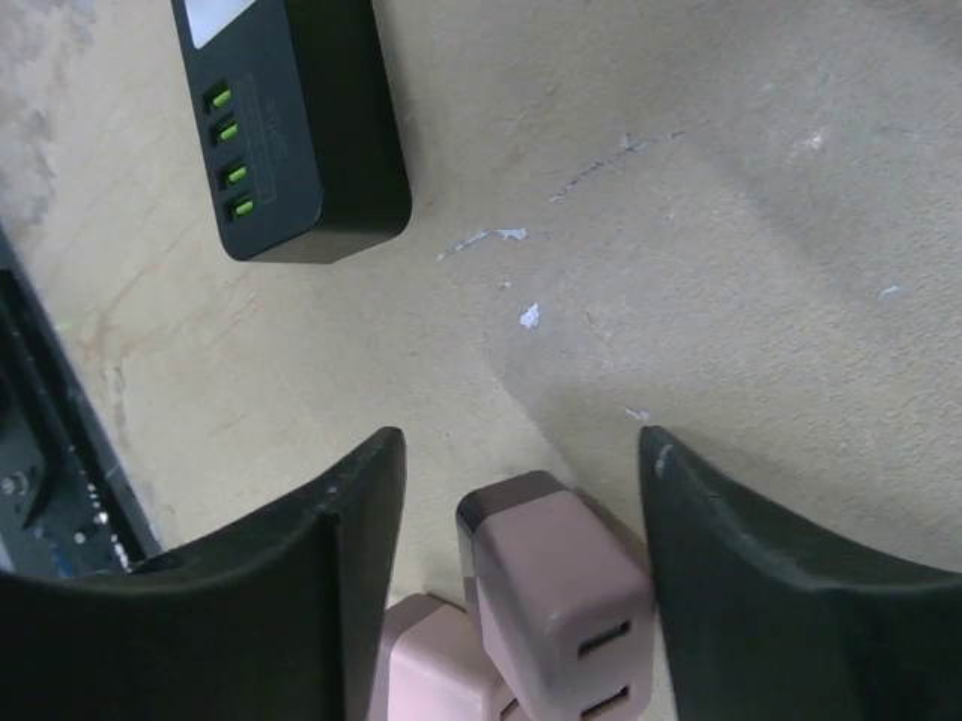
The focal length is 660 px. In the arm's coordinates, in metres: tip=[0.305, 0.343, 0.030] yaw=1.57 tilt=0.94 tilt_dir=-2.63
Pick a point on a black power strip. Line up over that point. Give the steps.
Black power strip: pixel (284, 60)
Where the gripper would land: (567, 423)
Offset right in the image ≈ -0.064 m
Offset up in the image ≈ 0.091 m
Image right, in the arm's axes = (cos(yaw), sin(yaw)) = (cos(1.57), sin(1.57)) = (0.001, 1.000)
Image up, in the arm's axes = (-sin(yaw), cos(yaw)) = (-1.000, 0.001)
Move = offset right * image right + offset up * image up = -0.064 * (0.001, 1.000) + 0.091 * (-1.000, 0.001) = (-0.091, -0.064) m
Target = tip + move = (0.305, 0.343) + (-0.091, -0.064) = (0.214, 0.279) m
Distance to move = sqrt((-0.091)^2 + (-0.064)^2) = 0.111 m
Already lined up (within 0.02 m)? 0.111 >= 0.02, so no
